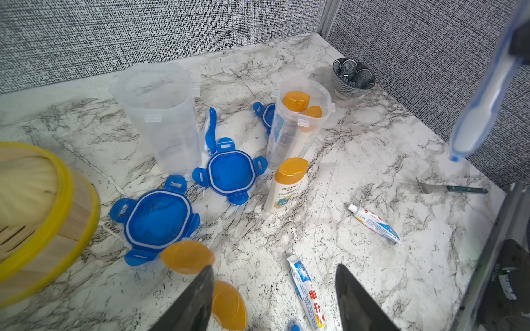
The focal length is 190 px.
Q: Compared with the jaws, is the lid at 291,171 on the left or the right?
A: right
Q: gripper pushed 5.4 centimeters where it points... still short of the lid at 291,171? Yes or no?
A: yes
